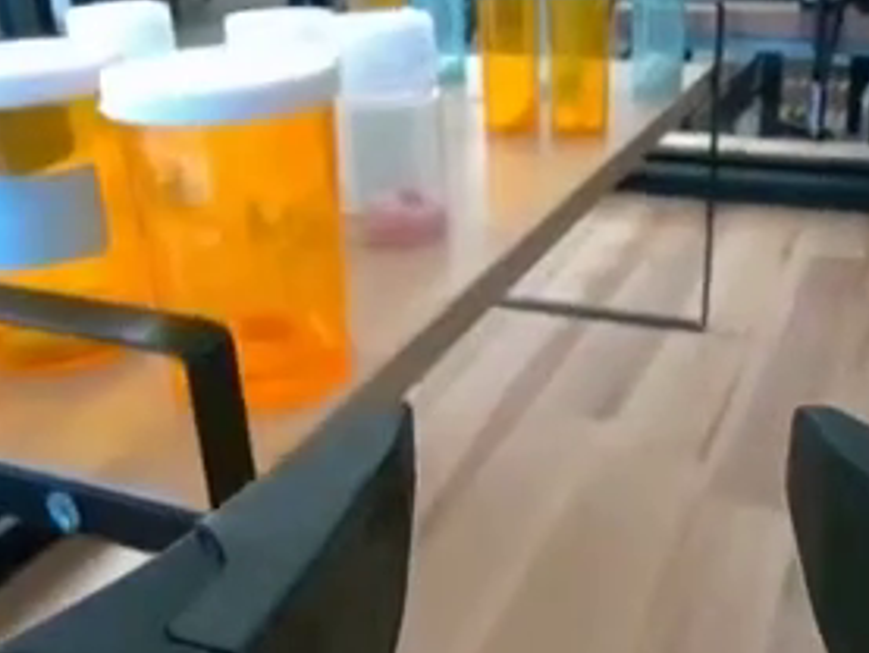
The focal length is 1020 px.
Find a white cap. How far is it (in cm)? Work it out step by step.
Pixel: (211, 83)
Endpoints: (104, 93), (336, 78)
Size in the image = sqrt((336 - 104)^2 + (93 - 78)^2) = 232 px
Actual size: about 4.1 cm
Distance = focal length * actual size / size in the image = 1020 * 4.1 / 232 = 18.0 cm
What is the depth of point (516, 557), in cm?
39.4
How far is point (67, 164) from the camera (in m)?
0.214
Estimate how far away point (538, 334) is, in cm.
57.9
